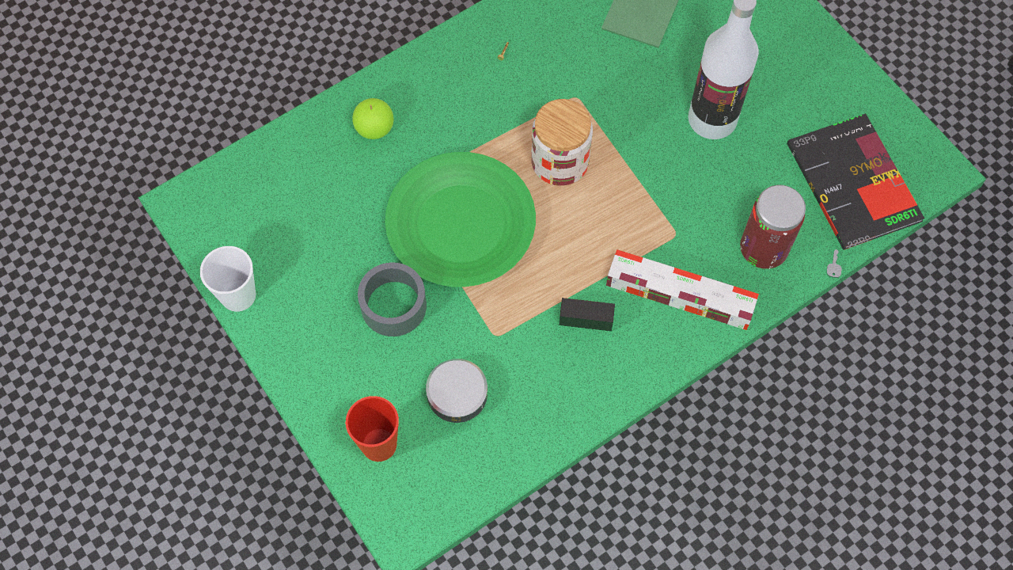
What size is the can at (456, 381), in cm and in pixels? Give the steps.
True span ≈ 8.9 cm
Opposite edges: (456, 359), (456, 422)
Apparent span = 422 - 359 = 63 px
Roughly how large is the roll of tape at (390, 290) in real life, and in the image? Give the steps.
True span ≈ 10.5 cm
Opposite edges: (384, 264), (401, 334)
Apparent span = sqrt((401 - 384)^2 + (334 - 264)^2) = 72 px
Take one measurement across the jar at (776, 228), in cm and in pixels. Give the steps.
True span ≈ 7.1 cm
Opposite edges: (749, 216), (796, 237)
Apparent span = sqrt((796 - 749)^2 + (237 - 216)^2) = 51 px
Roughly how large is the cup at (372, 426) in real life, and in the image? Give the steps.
True span ≈ 8.7 cm
Opposite edges: (372, 396), (372, 460)
Apparent span = 460 - 396 = 64 px
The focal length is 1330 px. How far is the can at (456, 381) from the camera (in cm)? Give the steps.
Depth = focal length * true span / apparent span = 1330 * 8.9 / 63 = 187.9 cm
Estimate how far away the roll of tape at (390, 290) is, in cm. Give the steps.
Depth = focal length * true span / apparent span = 1330 * 10.5 / 72 = 194.0 cm
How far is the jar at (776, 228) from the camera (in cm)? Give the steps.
Depth = focal length * true span / apparent span = 1330 * 7.1 / 51 = 185.2 cm
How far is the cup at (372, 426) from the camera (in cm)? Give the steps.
Depth = focal length * true span / apparent span = 1330 * 8.7 / 64 = 180.8 cm
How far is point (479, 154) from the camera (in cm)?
200.2
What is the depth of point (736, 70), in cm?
186.5
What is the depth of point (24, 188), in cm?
298.0
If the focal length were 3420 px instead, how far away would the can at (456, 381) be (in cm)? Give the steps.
Depth = focal length * true span / apparent span = 3420 * 8.9 / 63 = 483.1 cm
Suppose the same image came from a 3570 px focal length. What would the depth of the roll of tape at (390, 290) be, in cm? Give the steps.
Depth = focal length * true span / apparent span = 3570 * 10.5 / 72 = 520.6 cm
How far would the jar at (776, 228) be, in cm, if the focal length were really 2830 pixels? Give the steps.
Depth = focal length * true span / apparent span = 2830 * 7.1 / 51 = 394.0 cm
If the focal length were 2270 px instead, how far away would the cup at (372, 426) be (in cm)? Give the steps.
Depth = focal length * true span / apparent span = 2270 * 8.7 / 64 = 308.6 cm
